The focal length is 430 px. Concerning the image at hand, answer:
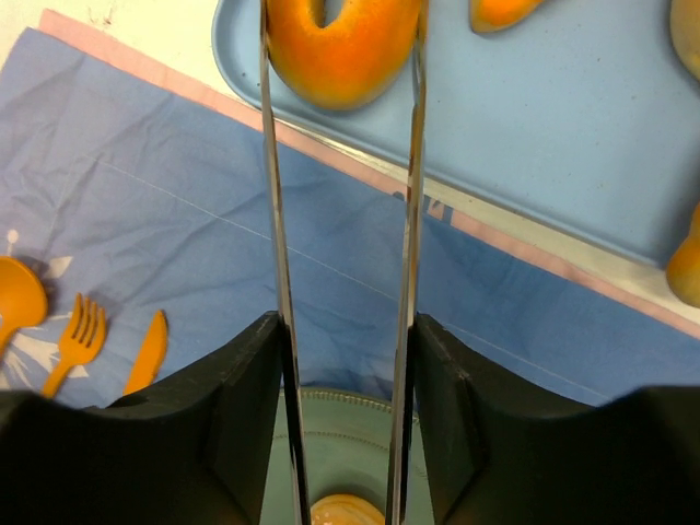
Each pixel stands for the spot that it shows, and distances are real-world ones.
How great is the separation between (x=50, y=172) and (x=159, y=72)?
81 millimetres

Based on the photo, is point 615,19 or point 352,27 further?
point 615,19

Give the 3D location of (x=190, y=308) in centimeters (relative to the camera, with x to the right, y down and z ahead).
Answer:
(-8.6, 2.7, 23.9)

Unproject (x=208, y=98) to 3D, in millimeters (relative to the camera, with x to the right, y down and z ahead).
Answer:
(-72, -84, 223)

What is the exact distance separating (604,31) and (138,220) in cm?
25.5

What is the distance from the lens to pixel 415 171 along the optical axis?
8.68 inches

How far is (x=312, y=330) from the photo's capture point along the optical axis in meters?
0.236

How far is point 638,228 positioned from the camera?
0.217 meters

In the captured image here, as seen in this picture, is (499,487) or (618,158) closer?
(499,487)

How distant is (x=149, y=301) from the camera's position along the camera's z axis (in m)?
0.240

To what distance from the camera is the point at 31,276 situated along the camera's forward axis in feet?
0.755

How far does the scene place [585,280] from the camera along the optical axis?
22.4 centimetres

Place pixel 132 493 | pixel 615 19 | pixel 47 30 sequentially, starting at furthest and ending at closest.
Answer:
pixel 47 30, pixel 615 19, pixel 132 493

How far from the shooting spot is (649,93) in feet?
0.681

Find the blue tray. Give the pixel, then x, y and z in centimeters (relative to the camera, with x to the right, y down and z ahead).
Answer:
[547,142], at (10.1, -5.9, 21.5)

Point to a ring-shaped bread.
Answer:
(341, 48)

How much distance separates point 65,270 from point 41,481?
0.789ft

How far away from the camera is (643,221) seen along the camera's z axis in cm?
21.6

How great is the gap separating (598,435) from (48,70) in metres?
0.285
